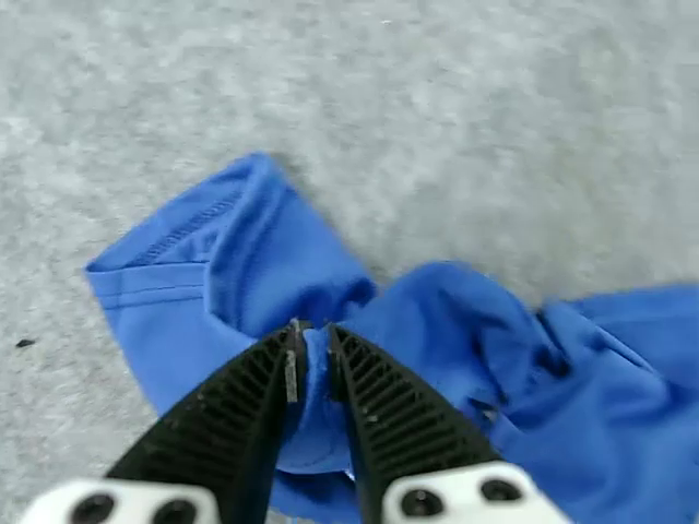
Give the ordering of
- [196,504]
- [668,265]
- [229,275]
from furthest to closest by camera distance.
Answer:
[668,265] → [229,275] → [196,504]

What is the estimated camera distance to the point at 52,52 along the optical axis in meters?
0.204

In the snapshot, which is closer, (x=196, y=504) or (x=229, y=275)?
(x=196, y=504)

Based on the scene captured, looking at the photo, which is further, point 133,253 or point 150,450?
point 133,253

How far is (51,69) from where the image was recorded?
0.204 m

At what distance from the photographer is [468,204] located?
228 millimetres

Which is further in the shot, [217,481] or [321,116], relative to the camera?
[321,116]

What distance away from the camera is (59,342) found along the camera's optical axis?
21.4 centimetres

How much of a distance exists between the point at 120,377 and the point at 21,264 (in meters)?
0.063

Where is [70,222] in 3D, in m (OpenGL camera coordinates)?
(-0.110, 0.014, -0.206)

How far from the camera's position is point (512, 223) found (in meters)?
0.232

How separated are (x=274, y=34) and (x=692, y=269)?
227 millimetres

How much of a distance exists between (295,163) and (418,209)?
0.059 metres

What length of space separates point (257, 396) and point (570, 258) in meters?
0.189

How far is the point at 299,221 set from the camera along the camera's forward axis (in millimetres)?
214

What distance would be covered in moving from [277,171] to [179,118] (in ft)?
0.153

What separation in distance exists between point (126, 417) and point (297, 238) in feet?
0.364

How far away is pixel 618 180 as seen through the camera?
9.20 inches

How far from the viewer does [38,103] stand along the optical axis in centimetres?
20.6

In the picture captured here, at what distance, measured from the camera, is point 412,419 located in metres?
0.092

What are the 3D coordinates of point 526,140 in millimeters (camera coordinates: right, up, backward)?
(86, 52, -226)

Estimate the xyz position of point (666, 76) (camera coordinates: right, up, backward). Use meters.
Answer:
(0.150, 0.081, -0.227)

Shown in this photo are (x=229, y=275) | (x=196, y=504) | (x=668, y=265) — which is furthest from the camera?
(x=668, y=265)
